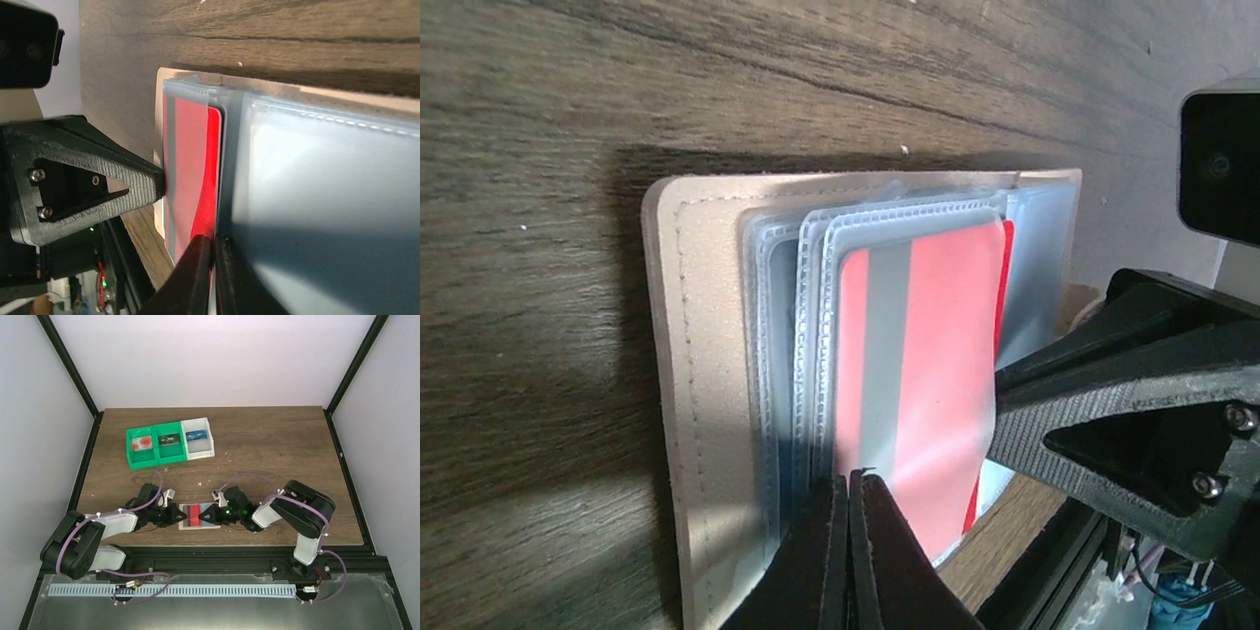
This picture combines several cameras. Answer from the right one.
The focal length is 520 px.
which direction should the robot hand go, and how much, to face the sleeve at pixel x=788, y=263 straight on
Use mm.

left 9 mm / up 46 mm

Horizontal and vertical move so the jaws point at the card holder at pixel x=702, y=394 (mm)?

left 21 mm / up 30 mm

